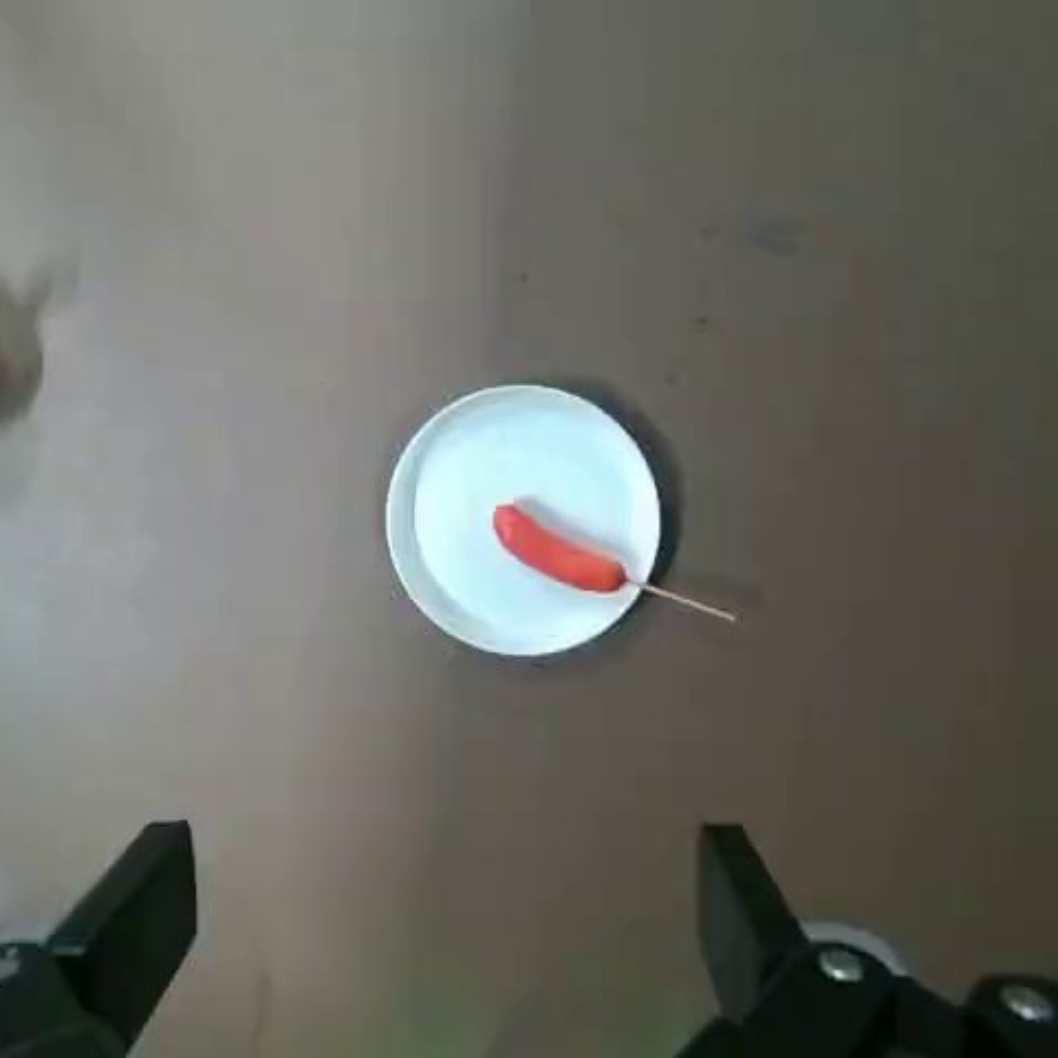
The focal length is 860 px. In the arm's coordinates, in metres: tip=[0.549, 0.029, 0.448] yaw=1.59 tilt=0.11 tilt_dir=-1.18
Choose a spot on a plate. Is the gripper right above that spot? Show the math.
Plate: at (543, 450)
Going straight down, the gripper lands at: (552, 514)
Offset right in the picture ≈ -0.006 m
Offset up in the picture ≈ 0.043 m
Picture right, in the arm's axes = (cos(yaw), sin(yaw)) = (cos(1.59), sin(1.59)) = (-0.019, 1.000)
Picture up, in the arm's axes = (-sin(yaw), cos(yaw)) = (-1.000, -0.019)
Move = offset right × picture right + offset up × picture up = -0.006 × (-0.019, 1.000) + 0.043 × (-1.000, -0.019) = (-0.043, -0.007) m
Target = tip + move = (0.549, 0.029) + (-0.043, -0.007) = (0.506, 0.022) m
Distance to move = √((-0.043)² + (-0.007)²) = 0.044 m
Lined up (within 0.02 m)? 0.044 ≥ 0.02, so no
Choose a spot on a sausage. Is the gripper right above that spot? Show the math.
Sausage: at (543, 549)
Going straight down, the gripper lands at: (552, 514)
Offset right in the picture ≈ -0.004 m
Offset up in the picture ≈ -0.021 m
Picture right, in the arm's axes = (cos(yaw), sin(yaw)) = (cos(1.59), sin(1.59)) = (-0.019, 1.000)
Picture up, in the arm's axes = (-sin(yaw), cos(yaw)) = (-1.000, -0.019)
Move = offset right × picture right + offset up × picture up = -0.004 × (-0.019, 1.000) + (-0.021) × (-1.000, -0.019) = (0.021, -0.004) m
Target = tip + move = (0.549, 0.029) + (0.021, -0.004) = (0.570, 0.025) m
Distance to move = √(0.021² + (-0.004)²) = 0.021 m
Lined up (within 0.02 m)? 0.021 ≥ 0.02, so no
